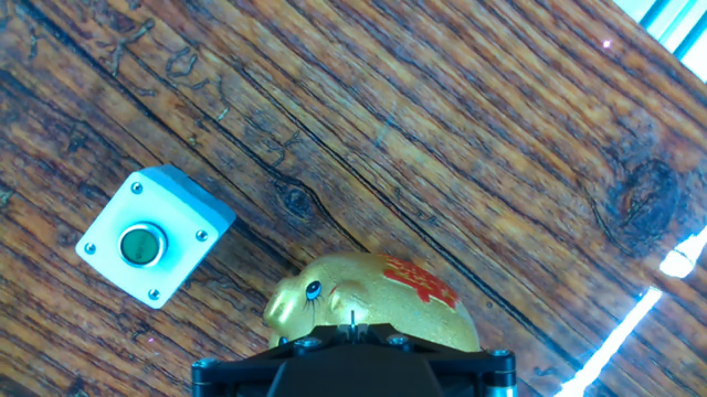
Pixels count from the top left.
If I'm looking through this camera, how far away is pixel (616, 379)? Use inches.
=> Around 18.3 in.
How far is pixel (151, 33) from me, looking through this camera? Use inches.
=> Estimated at 15.3 in.
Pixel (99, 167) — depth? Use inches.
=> Estimated at 15.8 in.
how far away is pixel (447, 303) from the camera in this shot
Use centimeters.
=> Its depth is about 35.0 cm.
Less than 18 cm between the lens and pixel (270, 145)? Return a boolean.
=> false
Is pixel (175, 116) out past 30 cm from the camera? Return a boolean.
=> true
